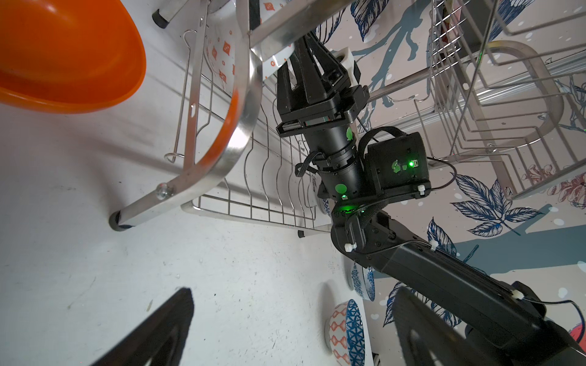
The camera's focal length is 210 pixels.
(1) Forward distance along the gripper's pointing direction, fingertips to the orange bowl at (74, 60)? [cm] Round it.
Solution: Approximately 11 cm.
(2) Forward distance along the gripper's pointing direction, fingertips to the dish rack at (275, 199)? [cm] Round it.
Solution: Approximately 26 cm.
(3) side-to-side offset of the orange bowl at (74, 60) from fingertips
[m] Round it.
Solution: From here, 0.16 m left.
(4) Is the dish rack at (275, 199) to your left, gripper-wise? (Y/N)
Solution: Y.
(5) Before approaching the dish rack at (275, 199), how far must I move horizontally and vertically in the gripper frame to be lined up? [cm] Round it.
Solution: Move the gripper 3 cm left and 11 cm down.
